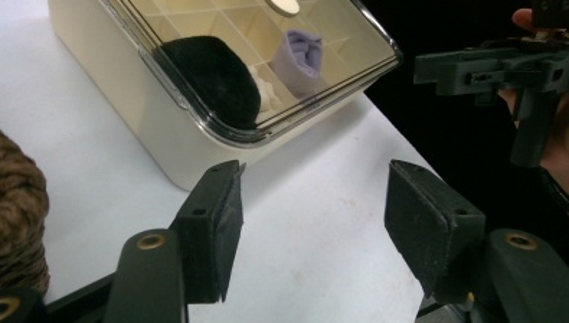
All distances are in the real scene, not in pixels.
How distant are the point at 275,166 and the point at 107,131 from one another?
0.136m

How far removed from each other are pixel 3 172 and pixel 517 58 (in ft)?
0.971

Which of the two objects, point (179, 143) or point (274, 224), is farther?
point (274, 224)

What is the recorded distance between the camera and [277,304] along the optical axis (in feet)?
0.716

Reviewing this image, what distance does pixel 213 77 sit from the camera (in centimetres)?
19.0

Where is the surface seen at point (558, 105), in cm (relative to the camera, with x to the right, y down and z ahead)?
(22.9, -4.6, 26.0)

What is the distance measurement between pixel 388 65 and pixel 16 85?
0.308 m

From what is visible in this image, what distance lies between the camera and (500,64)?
0.226 meters

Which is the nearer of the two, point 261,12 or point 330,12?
point 261,12

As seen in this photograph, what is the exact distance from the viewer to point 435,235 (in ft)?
0.222

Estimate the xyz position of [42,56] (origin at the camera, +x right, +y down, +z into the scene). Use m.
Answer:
(-0.169, -0.073, 0.217)

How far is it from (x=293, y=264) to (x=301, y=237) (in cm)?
2.6

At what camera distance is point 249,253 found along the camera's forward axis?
227 mm

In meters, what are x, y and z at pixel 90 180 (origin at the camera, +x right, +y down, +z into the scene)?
(-0.122, 0.012, 0.195)

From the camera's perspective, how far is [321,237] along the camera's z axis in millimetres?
270

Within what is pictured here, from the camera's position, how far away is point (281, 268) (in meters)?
0.234

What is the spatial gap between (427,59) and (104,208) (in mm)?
274

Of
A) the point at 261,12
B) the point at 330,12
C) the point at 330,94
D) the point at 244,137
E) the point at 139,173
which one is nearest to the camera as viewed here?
the point at 244,137

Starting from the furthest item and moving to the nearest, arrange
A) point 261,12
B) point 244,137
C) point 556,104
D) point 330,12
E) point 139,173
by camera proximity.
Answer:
point 330,12
point 261,12
point 556,104
point 139,173
point 244,137

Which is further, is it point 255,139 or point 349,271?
point 349,271

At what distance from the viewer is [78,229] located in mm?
178

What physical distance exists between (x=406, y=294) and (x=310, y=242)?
11.3 centimetres

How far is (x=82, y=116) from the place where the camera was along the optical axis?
212 mm
